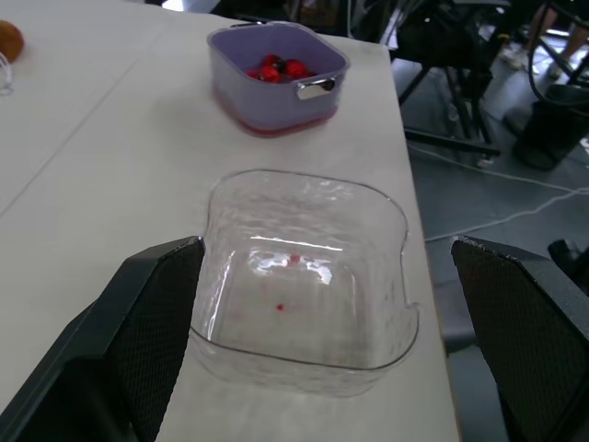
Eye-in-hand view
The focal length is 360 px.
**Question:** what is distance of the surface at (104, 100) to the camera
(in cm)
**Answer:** 44.4 centimeters.

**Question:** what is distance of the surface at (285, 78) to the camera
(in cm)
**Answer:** 50.4 centimeters.

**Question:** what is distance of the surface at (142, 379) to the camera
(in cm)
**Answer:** 6.3 centimeters.

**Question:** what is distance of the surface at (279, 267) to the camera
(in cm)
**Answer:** 31.9 centimeters.

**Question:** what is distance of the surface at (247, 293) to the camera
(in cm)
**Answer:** 29.7 centimeters.

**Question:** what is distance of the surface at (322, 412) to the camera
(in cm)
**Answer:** 24.4 centimeters.

